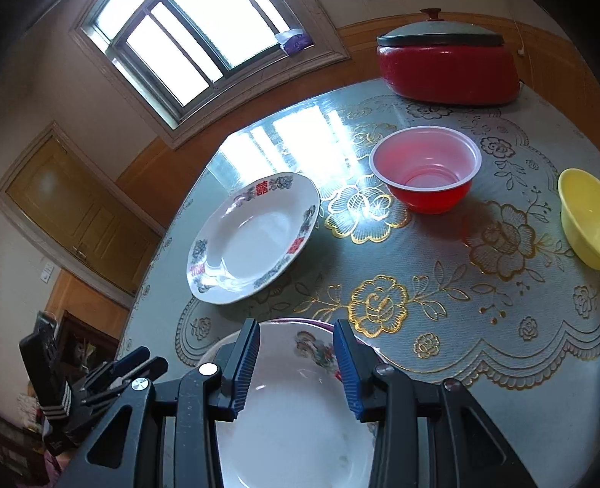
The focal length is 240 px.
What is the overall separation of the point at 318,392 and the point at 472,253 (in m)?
0.179

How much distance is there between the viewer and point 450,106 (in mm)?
318

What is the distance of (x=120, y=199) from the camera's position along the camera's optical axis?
1.996 metres

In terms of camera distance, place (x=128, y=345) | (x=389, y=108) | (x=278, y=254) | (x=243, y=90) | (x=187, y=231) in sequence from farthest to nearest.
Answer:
(x=243, y=90) → (x=187, y=231) → (x=389, y=108) → (x=128, y=345) → (x=278, y=254)

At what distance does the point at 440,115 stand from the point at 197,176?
1.835 m

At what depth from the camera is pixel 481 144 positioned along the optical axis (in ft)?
0.772

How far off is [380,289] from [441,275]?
5.9 cm

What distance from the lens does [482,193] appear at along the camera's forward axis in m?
0.198

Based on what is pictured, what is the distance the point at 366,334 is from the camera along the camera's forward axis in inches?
7.12

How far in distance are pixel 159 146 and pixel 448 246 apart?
6.624 ft

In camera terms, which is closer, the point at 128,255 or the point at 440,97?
the point at 440,97

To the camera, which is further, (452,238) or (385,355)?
(452,238)

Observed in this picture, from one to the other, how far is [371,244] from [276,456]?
22.0 cm

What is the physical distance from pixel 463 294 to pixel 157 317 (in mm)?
435

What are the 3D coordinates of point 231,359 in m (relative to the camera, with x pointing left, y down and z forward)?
(0.027, 0.046, 0.082)

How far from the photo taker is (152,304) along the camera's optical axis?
37.1 cm

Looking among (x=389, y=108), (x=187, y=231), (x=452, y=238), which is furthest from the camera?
(x=187, y=231)

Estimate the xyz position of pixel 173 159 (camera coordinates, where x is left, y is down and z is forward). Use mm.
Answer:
(1021, -707, 1631)

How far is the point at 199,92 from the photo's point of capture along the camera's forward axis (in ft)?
4.288

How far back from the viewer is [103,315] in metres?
1.612

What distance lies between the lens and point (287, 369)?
166 millimetres

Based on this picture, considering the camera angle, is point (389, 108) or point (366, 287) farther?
point (389, 108)

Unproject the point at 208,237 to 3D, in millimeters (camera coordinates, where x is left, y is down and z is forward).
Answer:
(137, -11, 332)
